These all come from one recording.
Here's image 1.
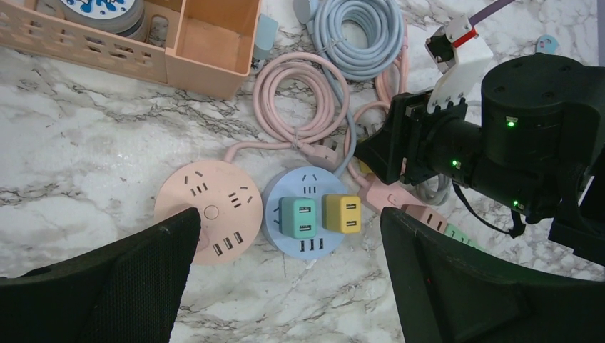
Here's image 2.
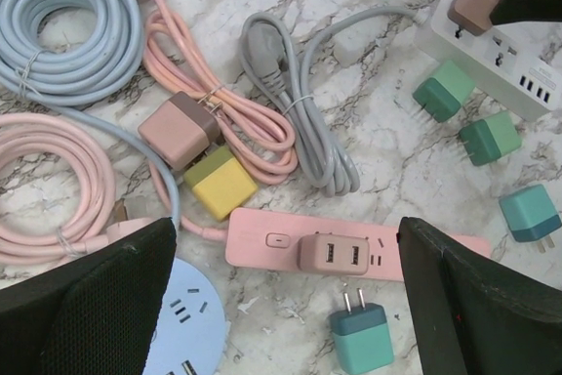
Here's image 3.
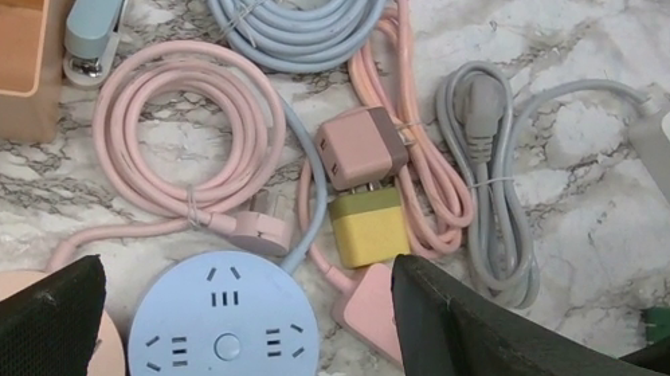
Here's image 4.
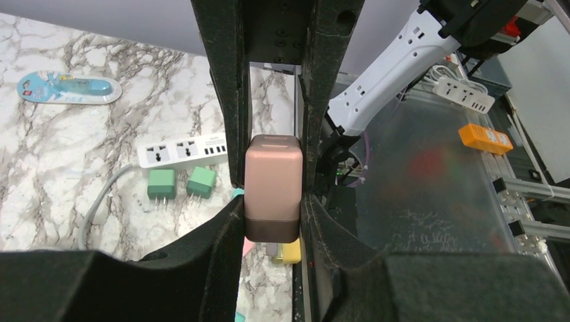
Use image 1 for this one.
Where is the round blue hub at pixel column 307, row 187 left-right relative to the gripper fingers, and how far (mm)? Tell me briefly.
Estimate: 10 millimeters right.

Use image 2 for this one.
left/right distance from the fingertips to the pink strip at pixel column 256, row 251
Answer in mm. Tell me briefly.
About 30 millimeters left, I think.

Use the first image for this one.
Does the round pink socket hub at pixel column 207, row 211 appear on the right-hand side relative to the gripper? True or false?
False

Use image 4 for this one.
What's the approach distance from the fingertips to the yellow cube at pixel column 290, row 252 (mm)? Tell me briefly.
Around 112 millimeters to go.

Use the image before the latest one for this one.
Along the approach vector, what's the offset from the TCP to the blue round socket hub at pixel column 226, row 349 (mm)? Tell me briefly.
Something like 59 millimeters.

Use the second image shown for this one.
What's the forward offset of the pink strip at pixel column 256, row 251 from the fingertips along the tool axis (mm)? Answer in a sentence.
That'd be 77 millimeters.

